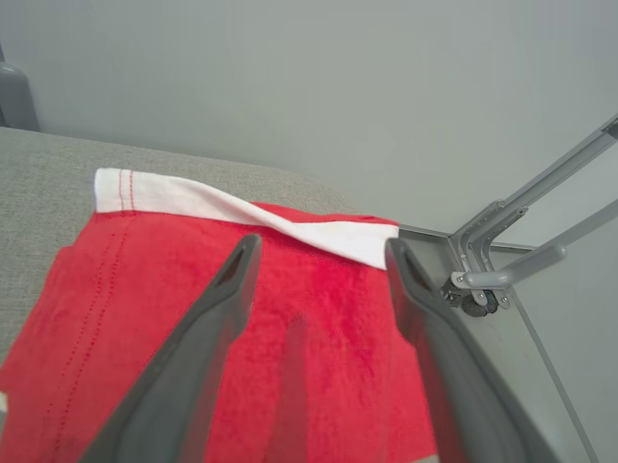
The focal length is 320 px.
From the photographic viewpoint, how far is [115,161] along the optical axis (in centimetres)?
24.6

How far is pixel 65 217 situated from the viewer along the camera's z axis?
0.202 metres

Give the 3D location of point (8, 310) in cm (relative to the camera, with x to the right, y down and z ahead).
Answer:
(-15.2, 4.0, 16.0)

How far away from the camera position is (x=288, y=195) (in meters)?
0.304

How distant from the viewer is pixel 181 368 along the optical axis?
6.3 centimetres

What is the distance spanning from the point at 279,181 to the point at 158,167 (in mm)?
109

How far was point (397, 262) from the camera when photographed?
0.091 metres

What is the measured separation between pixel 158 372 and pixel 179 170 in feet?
0.764

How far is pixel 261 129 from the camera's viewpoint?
1.681 ft

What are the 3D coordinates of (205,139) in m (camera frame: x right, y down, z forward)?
(-0.166, -0.148, 0.511)

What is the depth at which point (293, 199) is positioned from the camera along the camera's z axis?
305mm

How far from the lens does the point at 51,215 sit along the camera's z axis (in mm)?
199

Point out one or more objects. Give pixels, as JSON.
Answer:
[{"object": "garment", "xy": [315, 321]}, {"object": "white band", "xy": [224, 204]}, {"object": "small wheel", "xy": [474, 307]}]
